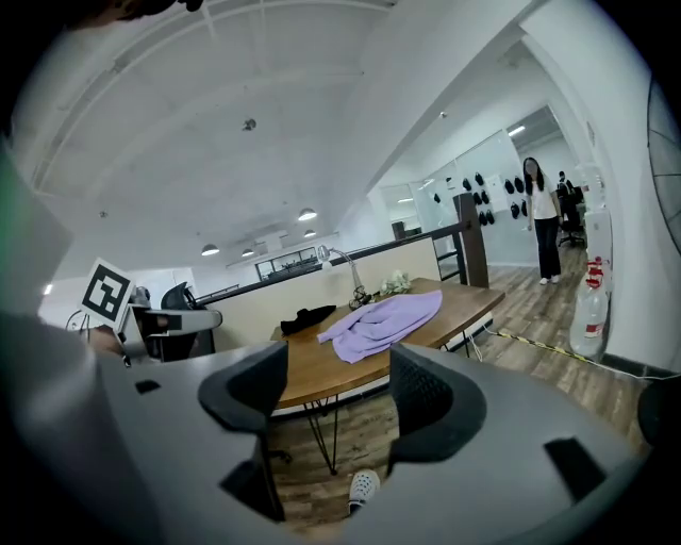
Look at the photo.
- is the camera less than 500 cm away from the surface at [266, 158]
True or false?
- true
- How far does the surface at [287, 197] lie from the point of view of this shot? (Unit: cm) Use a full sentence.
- The camera is separated from the surface at [287, 197] by 436 cm.
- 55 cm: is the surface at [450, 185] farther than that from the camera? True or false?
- true
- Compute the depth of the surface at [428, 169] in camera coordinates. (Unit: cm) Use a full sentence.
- The distance between the lens and the surface at [428, 169] is 340 cm.
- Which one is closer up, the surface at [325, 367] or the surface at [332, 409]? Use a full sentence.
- Comparing the surface at [325, 367] and the surface at [332, 409], the smaller distance from the camera belongs to the surface at [325, 367].
